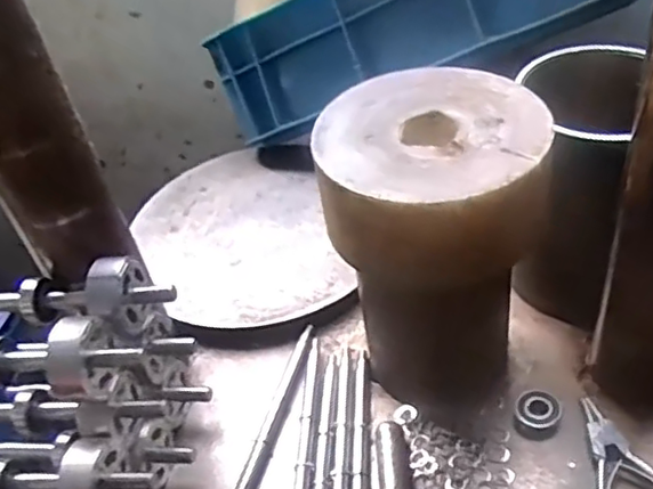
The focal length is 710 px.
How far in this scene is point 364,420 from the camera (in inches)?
20.86

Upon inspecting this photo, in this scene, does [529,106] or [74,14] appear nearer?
[529,106]

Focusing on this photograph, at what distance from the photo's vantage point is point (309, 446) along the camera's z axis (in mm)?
518

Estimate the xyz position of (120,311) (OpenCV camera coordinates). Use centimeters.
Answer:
(-13.1, 4.4, 46.9)

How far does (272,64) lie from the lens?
0.73 meters

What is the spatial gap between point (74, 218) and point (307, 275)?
214 mm

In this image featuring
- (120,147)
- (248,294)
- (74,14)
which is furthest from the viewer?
(120,147)

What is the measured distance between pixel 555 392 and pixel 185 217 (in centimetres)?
39.6

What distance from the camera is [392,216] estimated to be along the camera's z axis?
0.40m

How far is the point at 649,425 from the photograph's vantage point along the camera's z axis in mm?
505

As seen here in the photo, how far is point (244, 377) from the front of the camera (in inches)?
22.98

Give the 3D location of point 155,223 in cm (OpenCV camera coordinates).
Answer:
(-16.5, -1.9, 71.7)

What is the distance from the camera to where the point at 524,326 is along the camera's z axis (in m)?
0.59

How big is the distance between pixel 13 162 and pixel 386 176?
0.724 ft

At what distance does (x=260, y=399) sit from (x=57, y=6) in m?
0.64

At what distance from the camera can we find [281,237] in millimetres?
697

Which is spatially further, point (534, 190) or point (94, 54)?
point (94, 54)

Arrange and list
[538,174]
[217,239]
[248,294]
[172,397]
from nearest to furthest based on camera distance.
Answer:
[538,174], [172,397], [248,294], [217,239]

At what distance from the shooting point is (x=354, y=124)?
0.45m

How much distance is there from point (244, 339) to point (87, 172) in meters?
0.21

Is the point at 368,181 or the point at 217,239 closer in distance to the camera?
the point at 368,181

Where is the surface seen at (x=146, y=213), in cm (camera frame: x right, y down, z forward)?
(-17.7, -3.0, 73.4)

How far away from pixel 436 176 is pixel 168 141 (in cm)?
84.4
